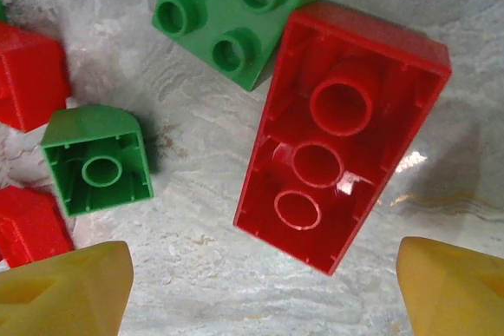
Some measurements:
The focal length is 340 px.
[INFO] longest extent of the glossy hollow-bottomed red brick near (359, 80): 6.6 centimetres
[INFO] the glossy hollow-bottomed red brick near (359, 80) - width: 3.1 centimetres
